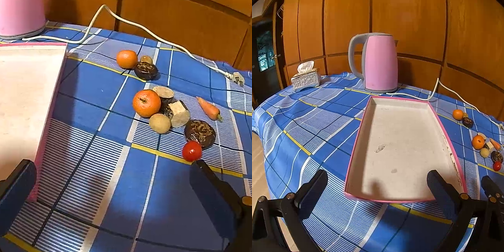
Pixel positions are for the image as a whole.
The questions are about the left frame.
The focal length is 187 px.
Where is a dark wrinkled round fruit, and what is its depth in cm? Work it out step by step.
Position in the image: (146, 70)
Edge pixels: (135, 66), (157, 75)
Apparent span = √((157 - 135)² + (75 - 66)²) = 24 px
Real span ≈ 4.4 cm
Distance = focal length × real span / apparent span = 187 × 4.4 / 24 = 34.3 cm
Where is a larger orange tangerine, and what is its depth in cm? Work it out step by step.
Position in the image: (146, 103)
Edge pixels: (134, 110), (158, 96)
Apparent span = √((158 - 134)² + (110 - 96)²) = 28 px
Real span ≈ 3.8 cm
Distance = focal length × real span / apparent span = 187 × 3.8 / 28 = 25.4 cm
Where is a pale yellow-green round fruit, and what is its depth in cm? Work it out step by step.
Position in the image: (159, 122)
Edge pixels: (149, 118), (170, 128)
Apparent span = √((170 - 149)² + (128 - 118)²) = 23 px
Real span ≈ 3.1 cm
Distance = focal length × real span / apparent span = 187 × 3.1 / 23 = 25.2 cm
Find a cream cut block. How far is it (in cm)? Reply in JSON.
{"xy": [178, 112], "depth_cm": 24.4}
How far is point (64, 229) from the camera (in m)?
0.133
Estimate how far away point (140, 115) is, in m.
0.268
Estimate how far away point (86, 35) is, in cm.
42.7
